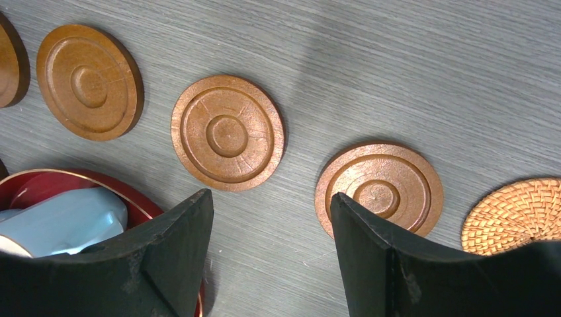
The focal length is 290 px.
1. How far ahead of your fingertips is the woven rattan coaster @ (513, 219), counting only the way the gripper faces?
About 3 centimeters along the axis.
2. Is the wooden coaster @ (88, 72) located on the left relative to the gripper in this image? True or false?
true
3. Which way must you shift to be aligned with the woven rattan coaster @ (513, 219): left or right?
Easy: right.
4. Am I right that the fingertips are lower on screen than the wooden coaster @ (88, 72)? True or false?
True.
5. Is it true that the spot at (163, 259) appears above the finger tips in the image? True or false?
False.
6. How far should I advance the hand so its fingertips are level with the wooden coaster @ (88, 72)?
I'd say 16 centimeters.
